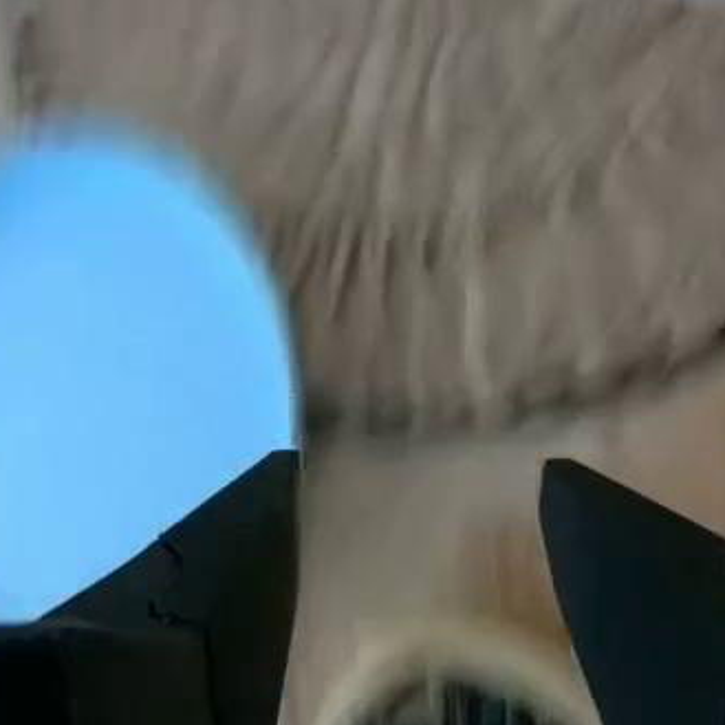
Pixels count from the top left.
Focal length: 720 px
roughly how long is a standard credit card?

About 8.5 cm

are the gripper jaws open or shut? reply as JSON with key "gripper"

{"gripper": "open"}

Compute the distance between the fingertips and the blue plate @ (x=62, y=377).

roughly 6.8 in

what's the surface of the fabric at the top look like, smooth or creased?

It's creased, with lots of wrinkles and folds running through it.

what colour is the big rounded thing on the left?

It's light blue.

